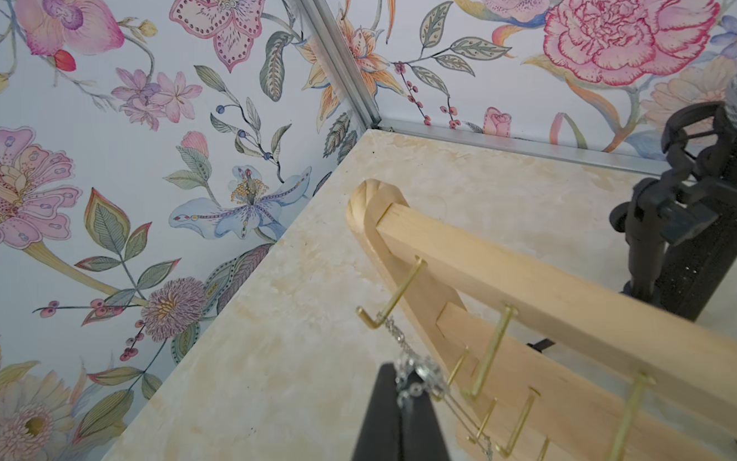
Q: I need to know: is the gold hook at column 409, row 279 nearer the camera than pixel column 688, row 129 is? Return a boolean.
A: True
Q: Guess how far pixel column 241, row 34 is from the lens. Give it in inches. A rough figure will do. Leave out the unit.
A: 21
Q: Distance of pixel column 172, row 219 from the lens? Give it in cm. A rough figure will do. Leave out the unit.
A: 56
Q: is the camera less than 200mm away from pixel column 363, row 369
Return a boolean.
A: False
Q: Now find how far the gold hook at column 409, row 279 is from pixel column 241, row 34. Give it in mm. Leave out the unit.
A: 524
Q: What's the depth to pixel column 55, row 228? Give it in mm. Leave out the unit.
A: 468
